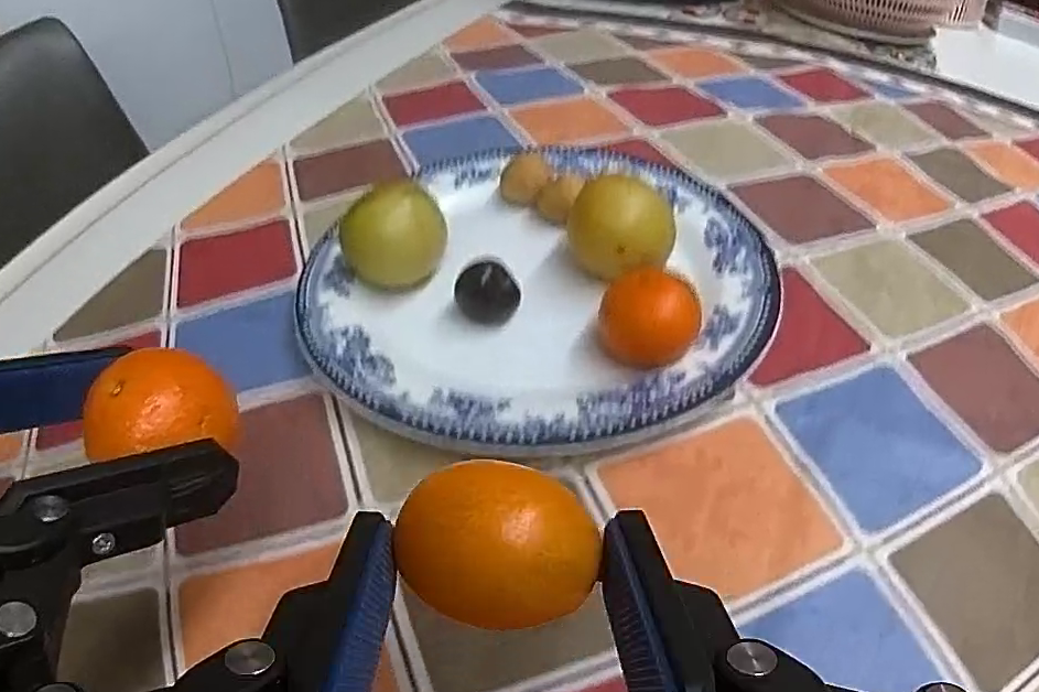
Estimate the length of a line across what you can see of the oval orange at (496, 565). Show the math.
Actual size ≈ 3.1 cm
Edge pixels: (493, 631), (502, 460)
Size in the image = √((502 − 493)² + (631 − 460)²) = 171 px
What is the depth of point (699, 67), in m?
0.512
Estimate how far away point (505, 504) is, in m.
0.115
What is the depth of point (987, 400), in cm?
23.9
